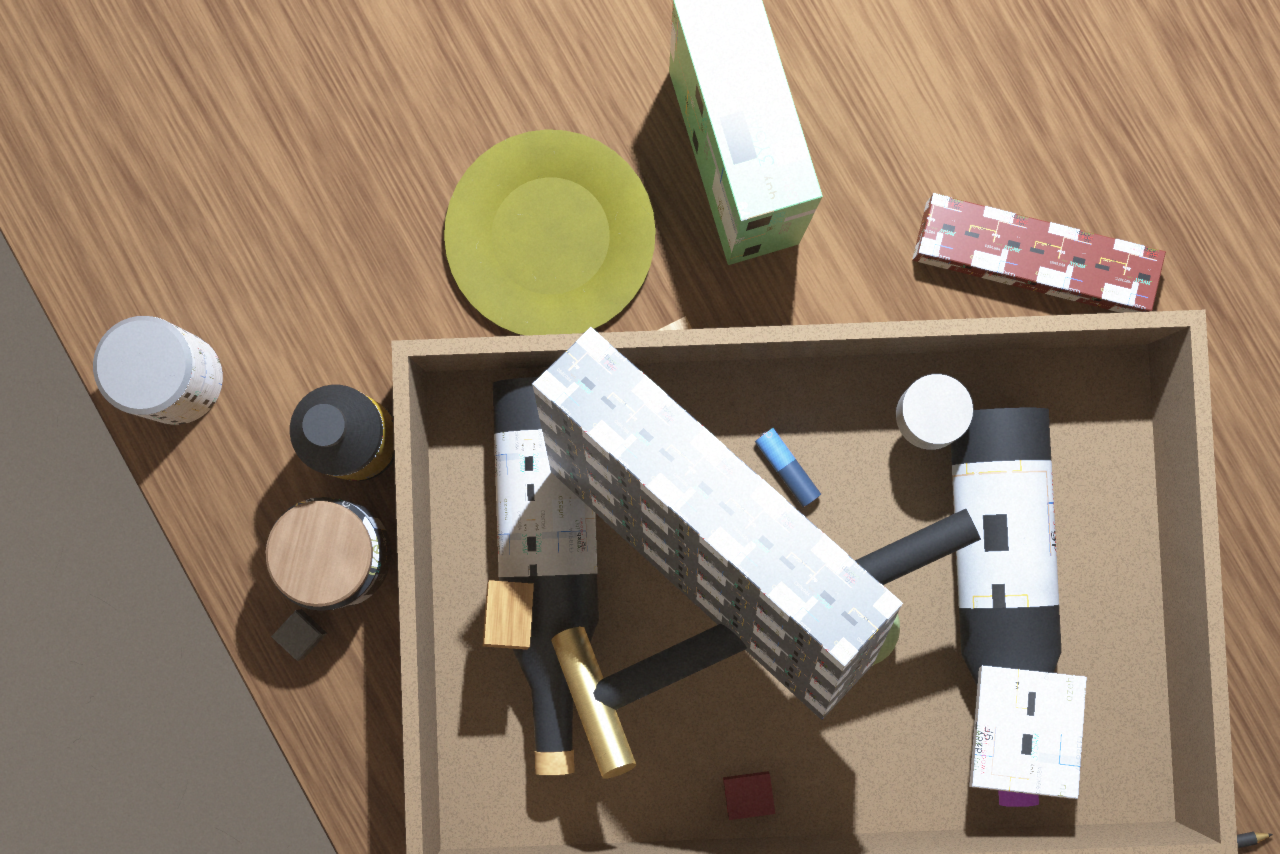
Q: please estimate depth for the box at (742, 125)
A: I'd say 132 cm.
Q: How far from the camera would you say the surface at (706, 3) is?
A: Maybe 133 cm.
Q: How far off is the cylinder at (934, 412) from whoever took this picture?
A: 141 cm, roughly.
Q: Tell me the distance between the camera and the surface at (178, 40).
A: Depth: 153 cm.
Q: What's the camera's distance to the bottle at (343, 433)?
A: I'd say 135 cm.
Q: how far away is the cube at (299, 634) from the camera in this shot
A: 147 cm.
